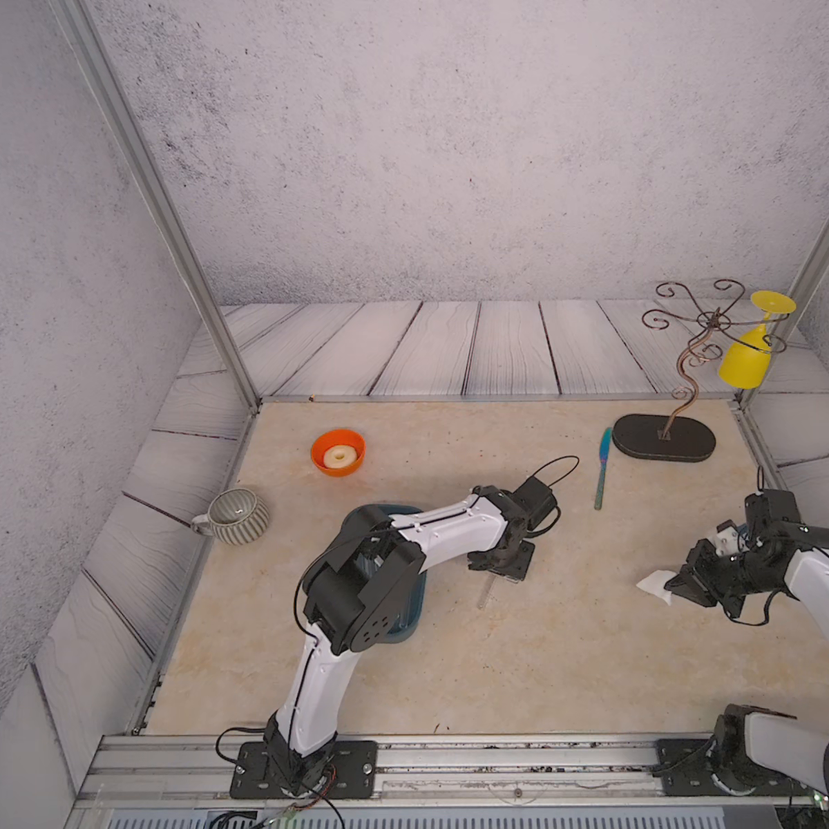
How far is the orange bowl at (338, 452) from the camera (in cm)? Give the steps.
Real size ≈ 11.6 cm
Endpoints: (313, 439), (362, 464)
Size in the image = √((362 − 313)² + (464 − 439)²) = 55 px
Focal length ≈ 520 px
Distance from the camera = focal length × real size / size in the image = 520 × 11.6 / 55 = 109.7 cm
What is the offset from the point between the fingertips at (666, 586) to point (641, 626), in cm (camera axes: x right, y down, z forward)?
-2.1, 8.4, 5.8
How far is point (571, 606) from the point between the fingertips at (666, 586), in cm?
16.6
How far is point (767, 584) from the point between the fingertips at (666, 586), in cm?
17.6
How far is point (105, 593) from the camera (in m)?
0.772
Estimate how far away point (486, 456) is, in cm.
112.4
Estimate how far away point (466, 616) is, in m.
0.902
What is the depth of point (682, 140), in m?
0.851
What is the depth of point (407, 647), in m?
0.862
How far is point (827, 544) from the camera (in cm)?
58.5
